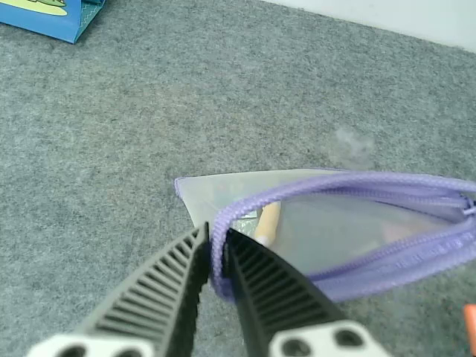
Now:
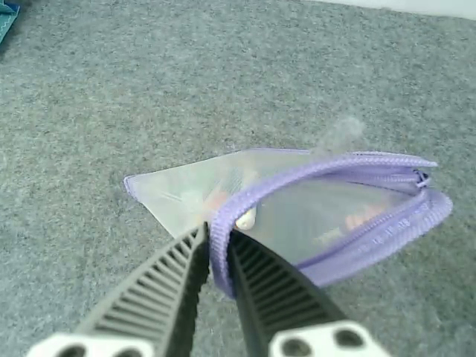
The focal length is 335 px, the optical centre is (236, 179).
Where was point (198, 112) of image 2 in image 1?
[257, 123]
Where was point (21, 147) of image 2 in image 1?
[89, 130]
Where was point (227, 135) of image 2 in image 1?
[283, 150]
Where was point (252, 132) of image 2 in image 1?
[308, 150]
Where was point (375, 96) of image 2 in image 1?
[437, 134]
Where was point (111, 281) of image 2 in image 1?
hidden
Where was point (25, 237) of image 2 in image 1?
[80, 216]
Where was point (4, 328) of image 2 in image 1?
[48, 299]
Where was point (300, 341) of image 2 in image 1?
on the gripper
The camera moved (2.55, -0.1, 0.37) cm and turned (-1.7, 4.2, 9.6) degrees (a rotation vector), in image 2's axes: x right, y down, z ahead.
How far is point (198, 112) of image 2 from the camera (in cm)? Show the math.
Same point in image 1: (257, 123)
Lens distortion: small
Without the rotation = (257, 123) rotated by (1.7, -4.2, -9.6) degrees = (222, 112)
Parallax in x = 222 - 198 = 24 px
Pixels from centre = 222 - 236 = -14 px
Depth = (focal length * move right - pixels from centre * move ahead) / parallax = (335 * 2.55 - (-14) * 0.37) / 24 = (854.25 - (-5.18)) / 24 = 859.43 / 24 = 35.8 cm
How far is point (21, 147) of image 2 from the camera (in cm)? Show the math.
Same point in image 1: (89, 130)
Lens distortion: small
Without the rotation = (89, 130) rotated by (1.7, -4.2, -9.6) degrees = (51, 146)
Parallax in x = 51 - 21 = 30 px
Pixels from centre = 51 - 236 = -185 px
Depth = (focal length * move right - pixels from centre * move ahead) / parallax = (335 * 2.55 - (-185) * 0.37) / 30 = (854.25 - (-68.45)) / 30 = 922.7 / 30 = 30.8 cm
